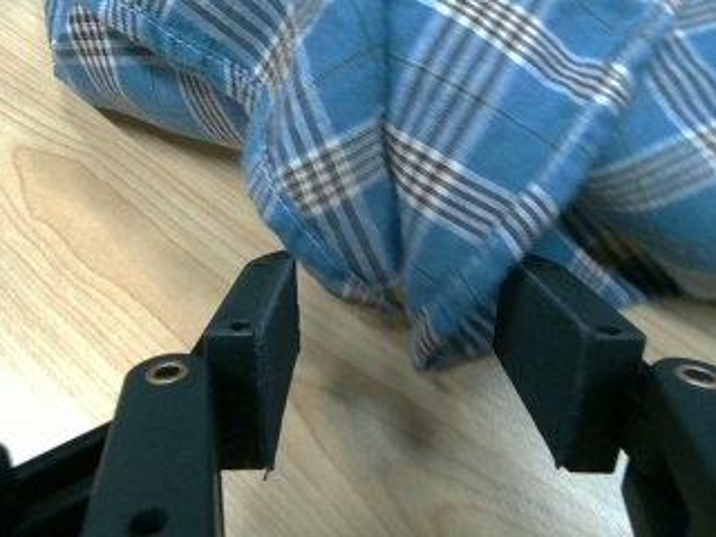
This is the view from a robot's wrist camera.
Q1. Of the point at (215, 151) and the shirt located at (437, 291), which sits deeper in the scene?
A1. The point at (215, 151)

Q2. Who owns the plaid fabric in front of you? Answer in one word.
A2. Unknown

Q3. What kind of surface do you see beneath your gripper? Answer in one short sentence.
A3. It is a light surface with a wood-grain pattern.

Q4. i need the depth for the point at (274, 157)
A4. 8.2 cm

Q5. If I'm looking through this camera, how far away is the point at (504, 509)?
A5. 10.8 cm

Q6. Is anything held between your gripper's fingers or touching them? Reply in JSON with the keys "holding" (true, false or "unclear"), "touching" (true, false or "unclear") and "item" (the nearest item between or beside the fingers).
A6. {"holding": false, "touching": "unclear", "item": "blue plaid cloth"}

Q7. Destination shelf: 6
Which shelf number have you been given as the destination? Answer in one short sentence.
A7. The destination is shelf 6.

